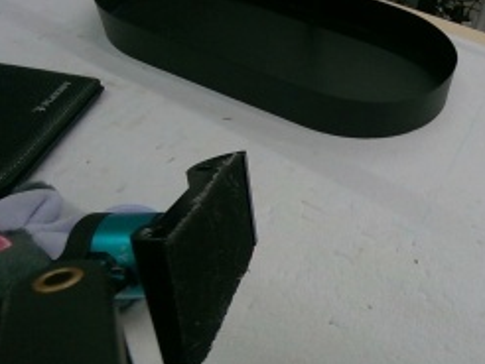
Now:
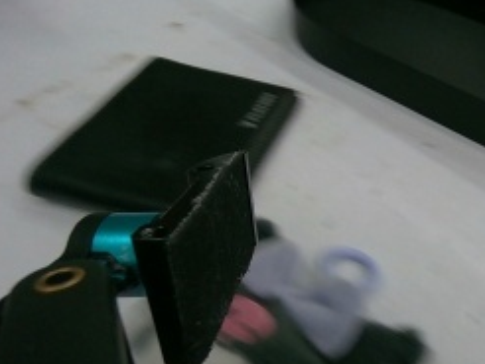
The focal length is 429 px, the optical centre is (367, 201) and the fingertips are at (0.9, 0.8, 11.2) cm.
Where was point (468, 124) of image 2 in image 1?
[265, 99]
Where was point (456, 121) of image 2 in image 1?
[255, 97]
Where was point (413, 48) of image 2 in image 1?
[225, 41]
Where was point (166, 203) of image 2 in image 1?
out of view
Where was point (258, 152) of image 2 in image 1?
[55, 133]
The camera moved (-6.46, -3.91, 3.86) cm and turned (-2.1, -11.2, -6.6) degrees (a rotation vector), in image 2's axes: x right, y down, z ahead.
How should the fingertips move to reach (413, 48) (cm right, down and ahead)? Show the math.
In image 1: (225, 41)
Lens distortion: small
Corrected for the turn = (225, 41) rotated by (2.1, 11.2, 6.6) degrees = (331, 19)
Disparity in x = 331 - 413 = -82 px
Pixels from centre = 331 - 367 = -36 px
Depth = (focal length · move right - pixels from centre · move ahead) / disparity = (429 · (-6.46) - (-36) · 3.86) / (-82) = (-2771.34 - (-138.96)) / (-82) = -2632.38 / (-82) = 32.1 cm
Right of the camera ≈ 3.5 cm
Down from the camera ≈ -11.6 cm
From the fingertips = (right, down, depth) - fingertips = (3.5, -11.6, 32.1) - (0.9, 0.8, 11.2) = (2.6, -12.4, 20.9) cm
Is that point where the fingertips would close? no
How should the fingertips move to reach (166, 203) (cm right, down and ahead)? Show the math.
In image 1: out of view, so can't triangulate
Estimated depth ≈ 19.5 cm
Right of the camera = (x - centre x) · depth / focal length = (166 - 367) · 19.5 / 429 = -9.1 cm
Down from the camera = (y - centre y) · depth / focal length = (203 - 201) · 19.5 / 429 = 0.1 cm
From the fingertips = (right, down, depth) - fingertips = (-9.1, 0.1, 19.5) - (0.9, 0.8, 11.2) = (-10.0, -0.7, 8.3) cm
Is that point where the fingertips would close? no
